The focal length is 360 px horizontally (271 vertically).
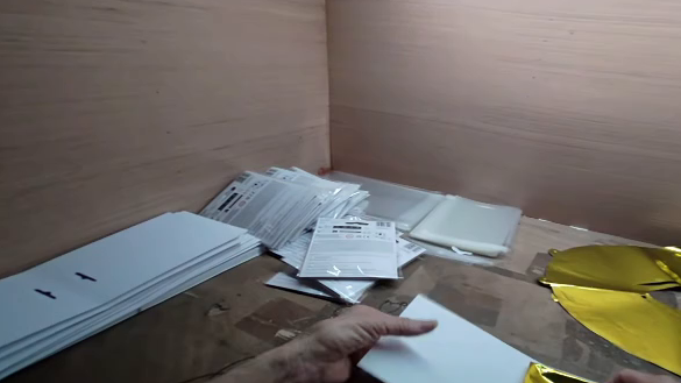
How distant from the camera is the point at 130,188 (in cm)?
55.1

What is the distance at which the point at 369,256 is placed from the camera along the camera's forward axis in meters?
0.497

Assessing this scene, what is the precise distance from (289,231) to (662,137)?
58.3 centimetres

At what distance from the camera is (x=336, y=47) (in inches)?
27.22

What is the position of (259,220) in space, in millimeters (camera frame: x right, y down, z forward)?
(-111, 55, 577)

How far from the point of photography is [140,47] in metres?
0.484

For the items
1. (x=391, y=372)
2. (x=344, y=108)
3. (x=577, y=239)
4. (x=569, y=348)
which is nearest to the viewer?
(x=391, y=372)

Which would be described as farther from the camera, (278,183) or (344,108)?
(344,108)

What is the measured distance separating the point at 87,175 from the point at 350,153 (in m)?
0.439

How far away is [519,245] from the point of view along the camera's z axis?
21.15 inches

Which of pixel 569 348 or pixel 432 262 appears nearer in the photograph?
pixel 569 348

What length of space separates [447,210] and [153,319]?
0.451 m

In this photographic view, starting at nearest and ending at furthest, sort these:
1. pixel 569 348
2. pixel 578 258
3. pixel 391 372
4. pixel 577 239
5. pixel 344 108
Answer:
pixel 391 372 → pixel 569 348 → pixel 578 258 → pixel 577 239 → pixel 344 108

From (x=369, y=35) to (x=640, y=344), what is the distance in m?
0.712

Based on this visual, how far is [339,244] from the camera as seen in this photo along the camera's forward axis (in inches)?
20.61

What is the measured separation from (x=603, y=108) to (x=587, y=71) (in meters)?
0.076

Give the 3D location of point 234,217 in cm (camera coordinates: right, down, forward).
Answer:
(-14.8, 5.1, 60.0)

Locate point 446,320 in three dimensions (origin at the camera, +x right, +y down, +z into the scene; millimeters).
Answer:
(101, 169, 344)

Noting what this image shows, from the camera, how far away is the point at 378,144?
29.76 inches

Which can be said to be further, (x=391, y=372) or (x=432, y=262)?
(x=432, y=262)

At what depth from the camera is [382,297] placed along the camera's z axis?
0.444 metres

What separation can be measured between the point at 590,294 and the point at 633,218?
24.3 centimetres

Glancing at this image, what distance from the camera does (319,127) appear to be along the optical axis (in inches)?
30.75
